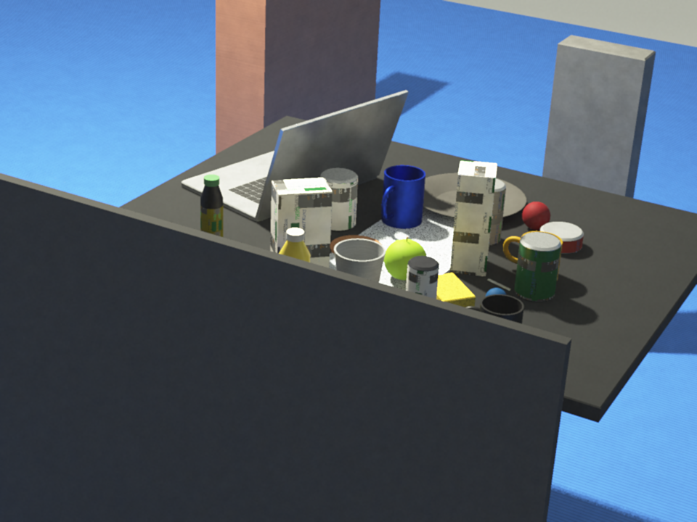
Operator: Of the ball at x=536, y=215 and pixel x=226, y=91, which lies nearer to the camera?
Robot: ball at x=536, y=215
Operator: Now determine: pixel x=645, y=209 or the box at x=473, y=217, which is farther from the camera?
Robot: pixel x=645, y=209
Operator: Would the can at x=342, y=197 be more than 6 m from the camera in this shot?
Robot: no
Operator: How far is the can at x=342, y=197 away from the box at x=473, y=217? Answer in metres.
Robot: 0.29
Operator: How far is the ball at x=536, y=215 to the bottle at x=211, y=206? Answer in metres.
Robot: 0.65
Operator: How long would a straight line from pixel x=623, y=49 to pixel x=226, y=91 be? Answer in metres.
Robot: 1.56
